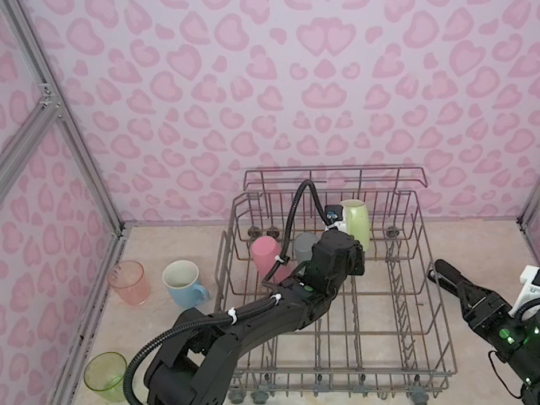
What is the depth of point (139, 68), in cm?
92.8
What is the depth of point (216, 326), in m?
0.551
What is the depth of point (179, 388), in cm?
53.2
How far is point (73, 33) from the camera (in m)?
0.866
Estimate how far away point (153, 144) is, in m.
1.067
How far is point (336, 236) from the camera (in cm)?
74.2
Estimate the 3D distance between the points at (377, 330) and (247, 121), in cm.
58.5
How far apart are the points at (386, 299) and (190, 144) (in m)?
0.622
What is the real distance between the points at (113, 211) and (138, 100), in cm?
36.1
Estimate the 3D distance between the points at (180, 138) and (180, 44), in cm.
23.0
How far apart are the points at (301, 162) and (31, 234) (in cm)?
63.9
